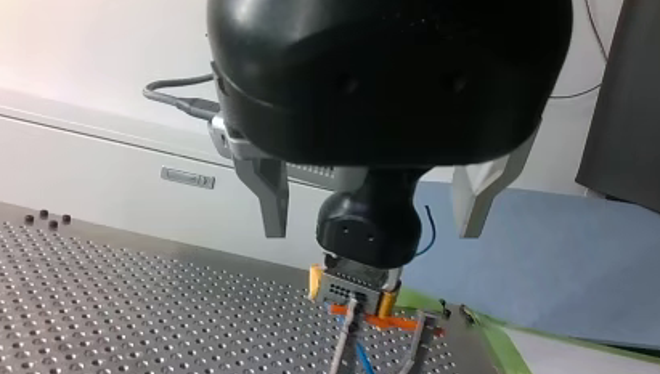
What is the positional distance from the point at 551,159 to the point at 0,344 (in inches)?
49.04

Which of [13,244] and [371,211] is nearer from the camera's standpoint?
[371,211]

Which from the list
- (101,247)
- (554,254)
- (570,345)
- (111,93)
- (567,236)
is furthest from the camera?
(111,93)

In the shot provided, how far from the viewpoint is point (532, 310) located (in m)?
0.698

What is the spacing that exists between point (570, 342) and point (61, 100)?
50.27 inches

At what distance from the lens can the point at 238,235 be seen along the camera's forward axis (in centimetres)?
112.6

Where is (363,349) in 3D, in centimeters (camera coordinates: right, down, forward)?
(3.3, 16.0, 47.7)

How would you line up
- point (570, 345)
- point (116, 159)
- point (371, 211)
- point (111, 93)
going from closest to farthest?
point (371, 211)
point (570, 345)
point (116, 159)
point (111, 93)

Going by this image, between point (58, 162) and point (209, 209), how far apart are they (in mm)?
341

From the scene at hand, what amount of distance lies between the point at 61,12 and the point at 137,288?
1.044 metres

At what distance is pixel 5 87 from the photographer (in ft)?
4.218

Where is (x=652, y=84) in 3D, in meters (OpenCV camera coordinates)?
(0.724, -0.230, 1.094)

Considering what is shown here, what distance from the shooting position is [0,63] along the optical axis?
1.274 m

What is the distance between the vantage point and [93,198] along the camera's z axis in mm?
1105

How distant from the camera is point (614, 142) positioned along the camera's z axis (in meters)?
1.163

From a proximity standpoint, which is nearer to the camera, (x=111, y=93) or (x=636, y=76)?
(x=636, y=76)

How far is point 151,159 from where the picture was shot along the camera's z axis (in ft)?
3.580

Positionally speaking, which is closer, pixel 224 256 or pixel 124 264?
pixel 124 264

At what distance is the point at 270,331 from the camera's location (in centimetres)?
47.0

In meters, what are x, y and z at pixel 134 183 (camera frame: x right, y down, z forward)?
(-0.437, -0.007, 1.099)

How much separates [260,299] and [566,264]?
21.61 inches

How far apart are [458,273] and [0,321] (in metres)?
0.597

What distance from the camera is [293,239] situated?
112.4 centimetres
